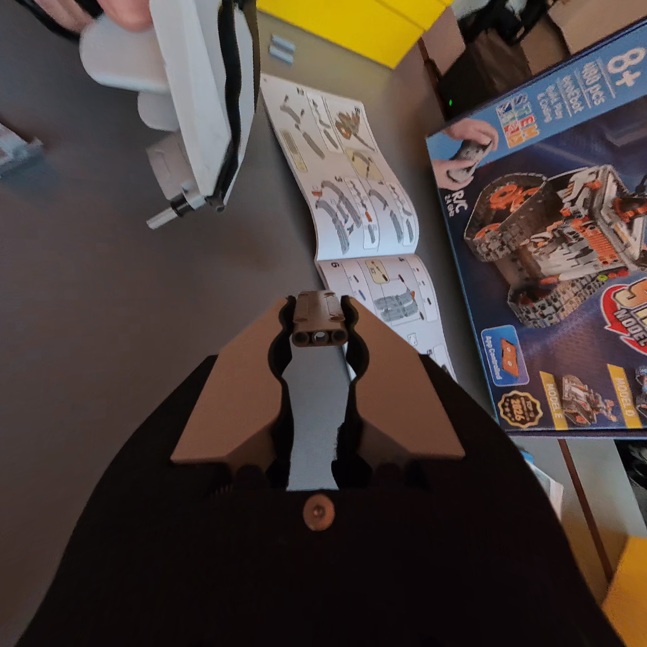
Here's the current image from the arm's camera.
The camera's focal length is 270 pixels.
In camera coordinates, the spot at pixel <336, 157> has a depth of 25.2 cm.
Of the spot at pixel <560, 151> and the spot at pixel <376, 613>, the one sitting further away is the spot at pixel <560, 151>.
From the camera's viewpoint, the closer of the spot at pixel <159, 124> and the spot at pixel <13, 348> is the spot at pixel <13, 348>.
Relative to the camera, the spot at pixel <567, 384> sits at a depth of 22.3 cm.
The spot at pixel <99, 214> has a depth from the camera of 15.3 cm.
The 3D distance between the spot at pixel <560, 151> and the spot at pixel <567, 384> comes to 20.2 cm.
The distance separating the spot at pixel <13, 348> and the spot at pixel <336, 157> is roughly 25.9 cm.
